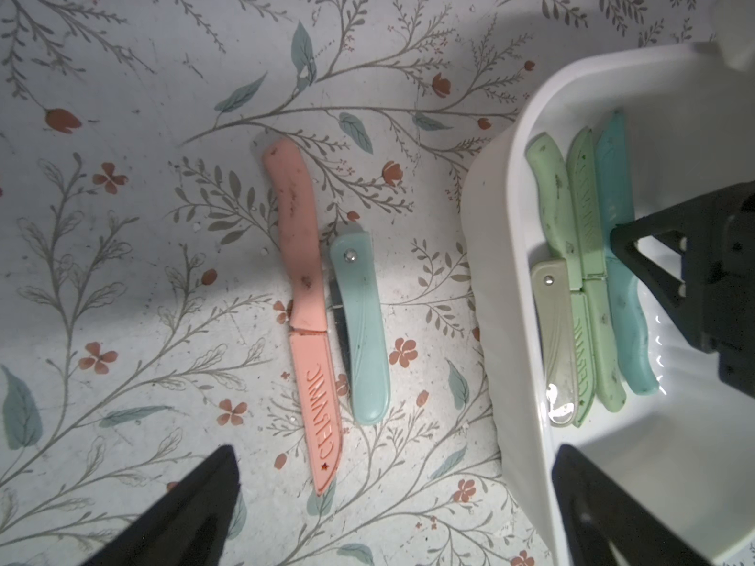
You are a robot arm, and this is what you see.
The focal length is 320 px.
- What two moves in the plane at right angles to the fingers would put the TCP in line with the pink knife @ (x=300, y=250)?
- left: 4cm / up: 3cm
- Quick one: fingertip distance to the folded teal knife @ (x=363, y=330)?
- 8cm
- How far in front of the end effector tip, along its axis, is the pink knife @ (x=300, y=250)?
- 8cm
